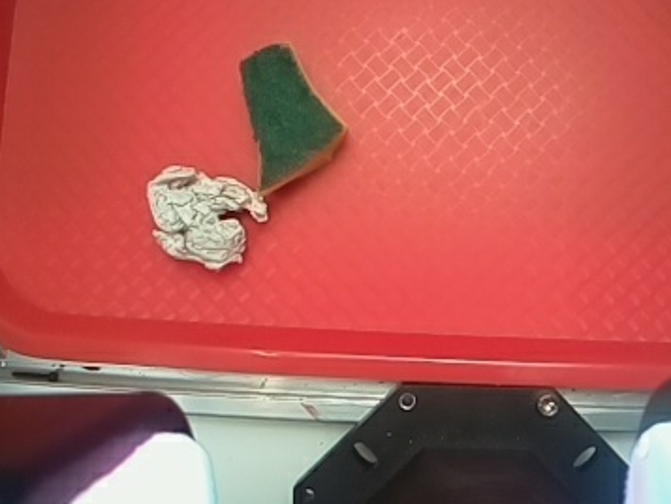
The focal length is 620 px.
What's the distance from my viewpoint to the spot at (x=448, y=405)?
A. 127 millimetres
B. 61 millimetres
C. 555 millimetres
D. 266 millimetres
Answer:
D
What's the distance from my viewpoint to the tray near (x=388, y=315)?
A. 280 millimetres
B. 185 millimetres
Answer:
A
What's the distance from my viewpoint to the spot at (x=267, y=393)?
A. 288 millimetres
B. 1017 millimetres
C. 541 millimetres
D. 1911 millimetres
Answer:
A
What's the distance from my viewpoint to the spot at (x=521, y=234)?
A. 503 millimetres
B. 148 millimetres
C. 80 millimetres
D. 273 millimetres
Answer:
D
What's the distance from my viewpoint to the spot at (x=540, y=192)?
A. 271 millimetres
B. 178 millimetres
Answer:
A
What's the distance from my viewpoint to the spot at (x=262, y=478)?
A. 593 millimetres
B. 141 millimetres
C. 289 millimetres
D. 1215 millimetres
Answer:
C
